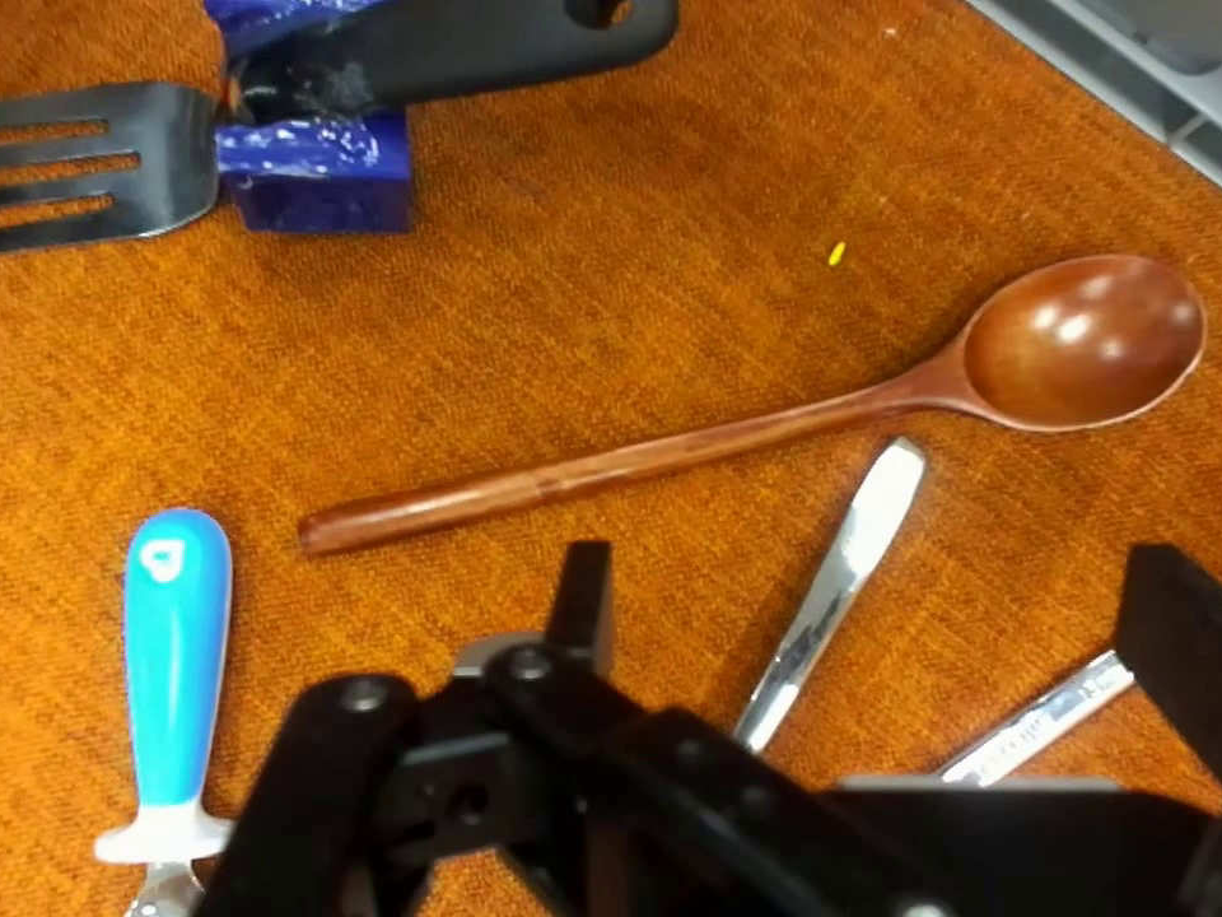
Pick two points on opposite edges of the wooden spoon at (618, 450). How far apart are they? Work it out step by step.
Real size ≈ 22.9 cm
Edges: (301, 524), (1205, 315)
Apparent size = √((1205 - 301)² + (524 - 315)²) = 928 px
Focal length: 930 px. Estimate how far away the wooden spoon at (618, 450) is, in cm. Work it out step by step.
Distance from the camera = focal length · real size / apparent size = 930 · 22.9 / 928 = 22.9 cm
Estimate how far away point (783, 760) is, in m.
0.238
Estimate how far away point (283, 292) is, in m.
0.246
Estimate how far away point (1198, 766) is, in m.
0.240
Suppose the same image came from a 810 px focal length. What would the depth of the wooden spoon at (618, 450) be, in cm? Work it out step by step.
Distance from the camera = focal length · real size / apparent size = 810 · 22.9 / 928 = 20.0 cm
